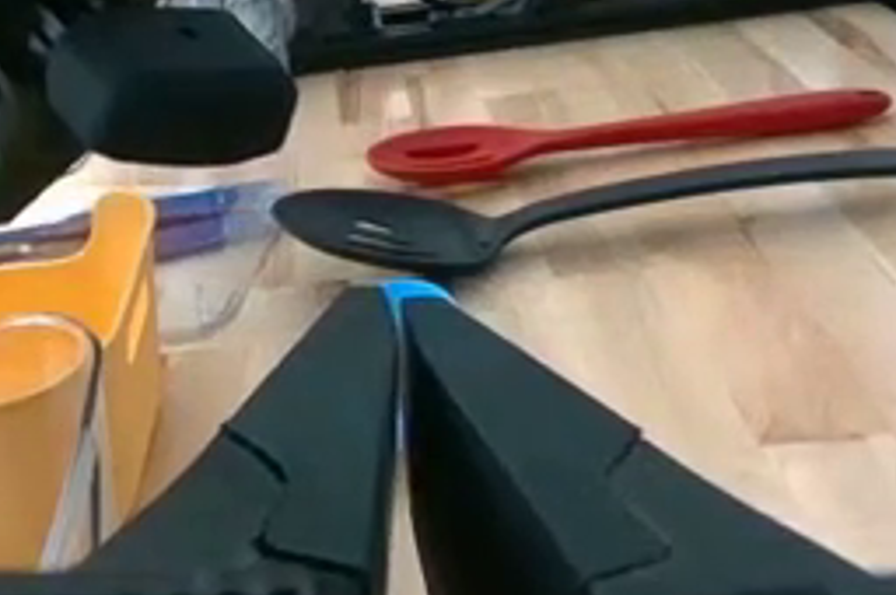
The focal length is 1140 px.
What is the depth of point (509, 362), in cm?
8.9
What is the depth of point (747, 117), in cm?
55.1
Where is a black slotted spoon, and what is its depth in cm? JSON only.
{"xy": [376, 229], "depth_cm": 50.7}
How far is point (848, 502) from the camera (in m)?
0.338
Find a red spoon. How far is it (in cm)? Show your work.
Location: (456, 152)
Edges: (369, 162), (881, 115)
Apparent span = √((881 - 369)² + (162 - 115)²) = 514 px
Physical span ≈ 25.0 cm
Distance = focal length · physical span / apparent span = 1140 · 25.0 / 514 = 55.4 cm
